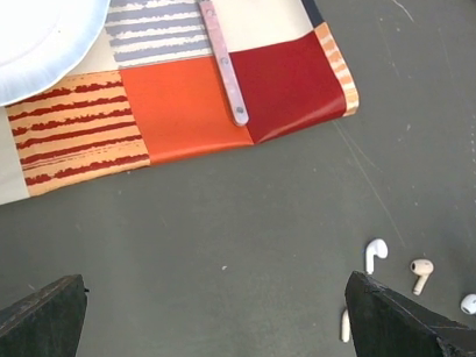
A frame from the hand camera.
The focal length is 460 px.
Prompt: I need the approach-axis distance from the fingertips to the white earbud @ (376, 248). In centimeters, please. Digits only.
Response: 16.3

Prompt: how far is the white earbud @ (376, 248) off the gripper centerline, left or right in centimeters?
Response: 14.2 to the right

